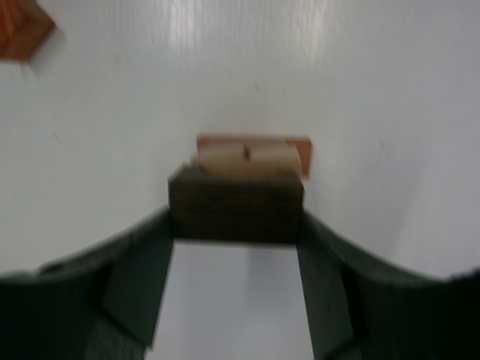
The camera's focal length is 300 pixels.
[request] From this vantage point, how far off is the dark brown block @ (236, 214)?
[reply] 13.3 centimeters
